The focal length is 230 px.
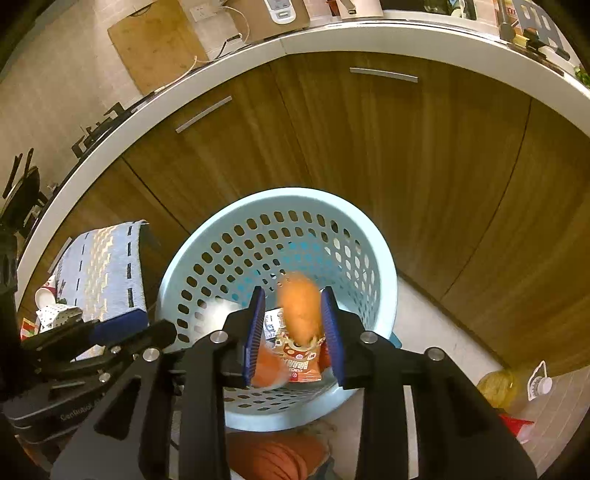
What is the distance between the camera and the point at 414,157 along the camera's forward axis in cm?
37.8

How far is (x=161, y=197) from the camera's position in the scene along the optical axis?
464 mm

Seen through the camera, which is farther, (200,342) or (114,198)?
(114,198)

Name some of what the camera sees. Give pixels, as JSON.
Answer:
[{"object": "snack wrapper", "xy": [299, 359]}]

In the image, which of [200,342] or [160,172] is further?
[160,172]

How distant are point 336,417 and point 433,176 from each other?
2.226 ft

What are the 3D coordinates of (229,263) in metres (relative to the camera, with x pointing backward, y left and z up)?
(-0.336, 0.098, -0.034)

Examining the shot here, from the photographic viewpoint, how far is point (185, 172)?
0.47 m

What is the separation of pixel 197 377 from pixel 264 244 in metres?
0.29

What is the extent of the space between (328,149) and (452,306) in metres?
0.61

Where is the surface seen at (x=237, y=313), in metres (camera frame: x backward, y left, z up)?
(-0.095, 0.025, -0.032)

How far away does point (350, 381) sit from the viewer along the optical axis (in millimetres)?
65

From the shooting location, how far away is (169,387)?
0.194 ft

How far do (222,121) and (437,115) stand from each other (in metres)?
0.44

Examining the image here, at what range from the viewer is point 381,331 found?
0.499ft

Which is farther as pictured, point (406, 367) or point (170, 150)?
point (170, 150)

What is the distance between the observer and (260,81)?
0.44 meters

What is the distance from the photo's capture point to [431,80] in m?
0.23
